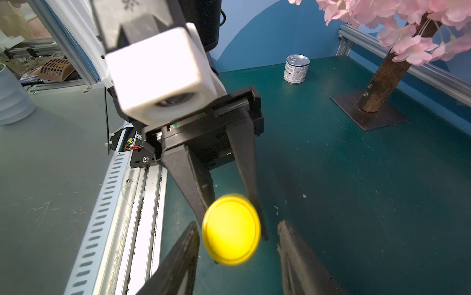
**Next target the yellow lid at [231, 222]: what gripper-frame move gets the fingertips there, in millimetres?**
left by 3 millimeters / up by 8 millimeters / forward by 0 millimeters

